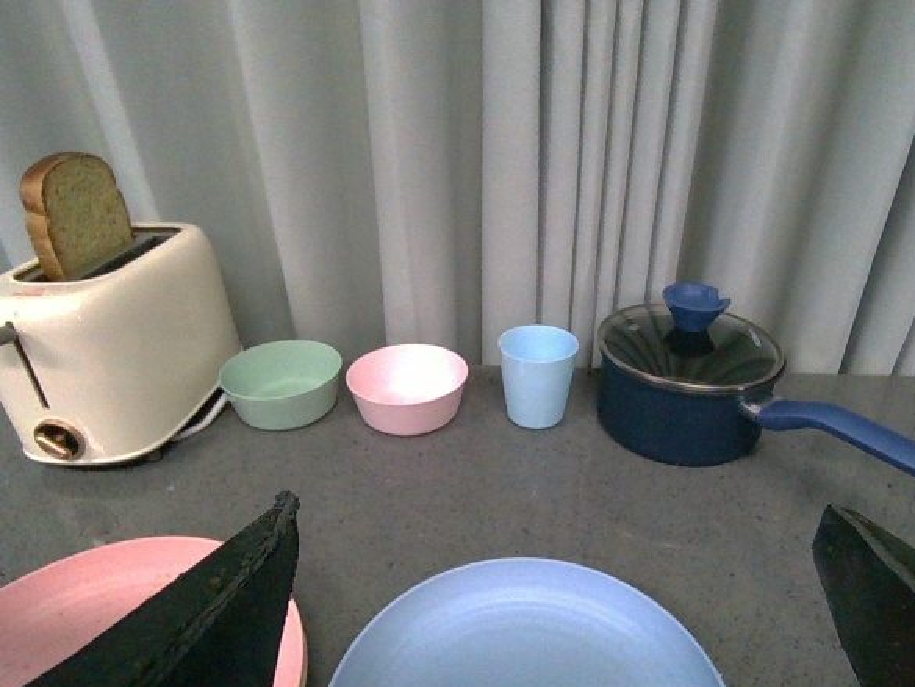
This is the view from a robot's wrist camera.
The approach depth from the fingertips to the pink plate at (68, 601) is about 8 in.
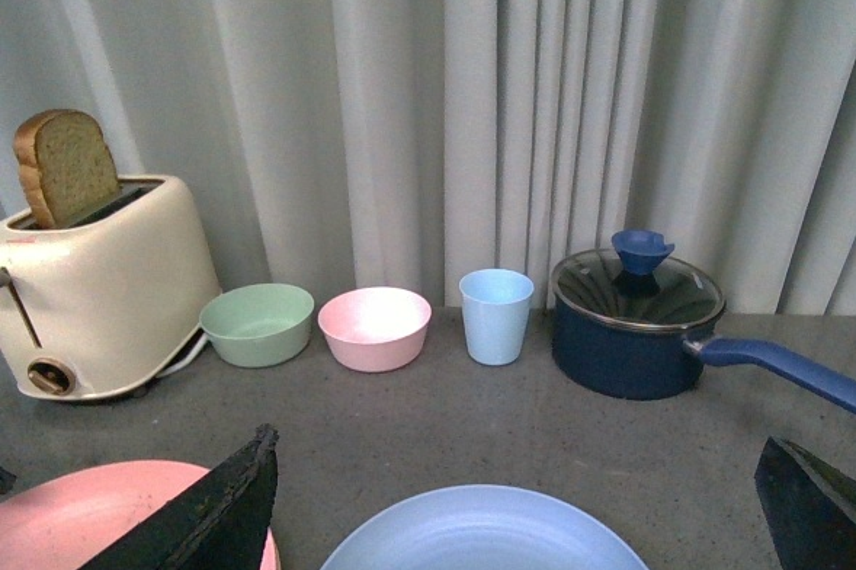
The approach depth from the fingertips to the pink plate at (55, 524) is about 8 in.
